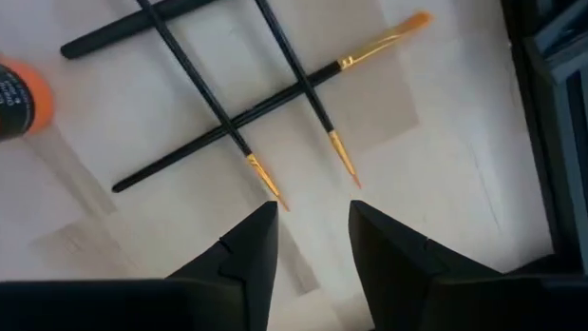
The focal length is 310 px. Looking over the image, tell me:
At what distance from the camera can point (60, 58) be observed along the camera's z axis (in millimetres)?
137

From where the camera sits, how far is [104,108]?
145 mm

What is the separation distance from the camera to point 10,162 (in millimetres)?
151

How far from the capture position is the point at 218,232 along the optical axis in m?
0.17

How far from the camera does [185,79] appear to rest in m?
0.14

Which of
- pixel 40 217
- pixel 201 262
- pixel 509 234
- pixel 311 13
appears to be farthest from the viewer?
pixel 509 234

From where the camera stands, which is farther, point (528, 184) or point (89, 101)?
point (528, 184)

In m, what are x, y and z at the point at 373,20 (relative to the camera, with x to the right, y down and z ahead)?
(0.037, -0.067, 0.141)

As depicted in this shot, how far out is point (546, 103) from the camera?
145 millimetres

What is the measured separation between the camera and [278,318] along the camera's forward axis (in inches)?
7.53

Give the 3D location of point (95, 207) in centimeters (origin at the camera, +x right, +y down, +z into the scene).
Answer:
(-10.5, 2.2, 16.2)

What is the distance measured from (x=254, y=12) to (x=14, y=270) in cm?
19.0

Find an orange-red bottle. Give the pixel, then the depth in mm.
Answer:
[11, 100], 120 mm

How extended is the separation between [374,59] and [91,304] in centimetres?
14.4

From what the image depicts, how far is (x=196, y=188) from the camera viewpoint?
16.1 cm

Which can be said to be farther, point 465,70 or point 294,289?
point 294,289

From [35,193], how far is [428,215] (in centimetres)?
21.1

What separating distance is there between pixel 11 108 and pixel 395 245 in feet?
0.49
